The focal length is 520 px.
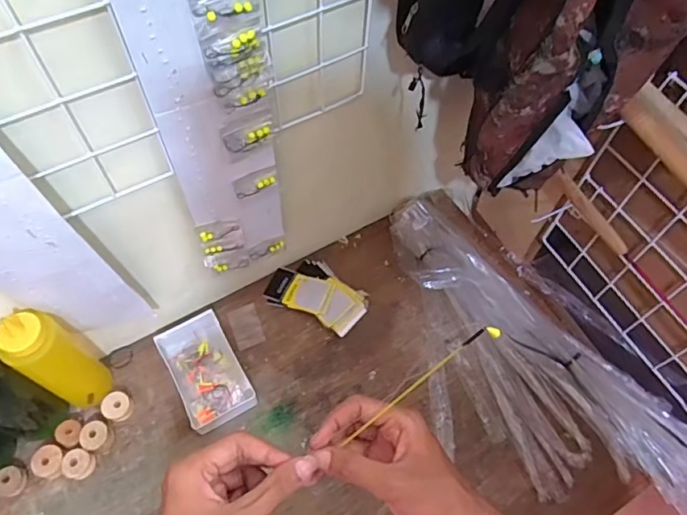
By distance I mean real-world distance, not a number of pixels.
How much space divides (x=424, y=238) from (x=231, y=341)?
0.31m

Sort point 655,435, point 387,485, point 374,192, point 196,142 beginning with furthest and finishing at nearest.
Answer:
point 374,192, point 655,435, point 196,142, point 387,485

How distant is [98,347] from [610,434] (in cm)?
65.6

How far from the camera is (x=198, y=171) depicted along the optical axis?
19.62 inches

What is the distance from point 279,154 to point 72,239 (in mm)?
214

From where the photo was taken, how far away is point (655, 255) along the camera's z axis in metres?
0.62

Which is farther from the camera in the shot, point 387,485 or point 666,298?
point 666,298

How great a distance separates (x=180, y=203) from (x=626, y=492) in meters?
0.62

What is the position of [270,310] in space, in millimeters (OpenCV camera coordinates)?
(-103, 74, 731)

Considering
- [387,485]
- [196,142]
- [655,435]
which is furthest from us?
[655,435]

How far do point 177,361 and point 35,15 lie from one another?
450 millimetres

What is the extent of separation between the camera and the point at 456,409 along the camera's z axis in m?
0.66

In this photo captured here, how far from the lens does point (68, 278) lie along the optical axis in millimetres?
507

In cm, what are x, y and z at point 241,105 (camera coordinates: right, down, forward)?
(-8.8, -13.1, 44.8)

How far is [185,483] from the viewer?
33.9 centimetres

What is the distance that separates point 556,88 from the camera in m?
0.45

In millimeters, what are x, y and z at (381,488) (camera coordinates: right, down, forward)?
(26, 159, 358)

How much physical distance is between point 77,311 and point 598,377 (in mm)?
628

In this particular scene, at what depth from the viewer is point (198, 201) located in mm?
541

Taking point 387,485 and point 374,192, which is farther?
point 374,192

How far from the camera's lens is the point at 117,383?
2.227 feet

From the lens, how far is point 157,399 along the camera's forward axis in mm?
676

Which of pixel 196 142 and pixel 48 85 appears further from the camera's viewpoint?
pixel 196 142
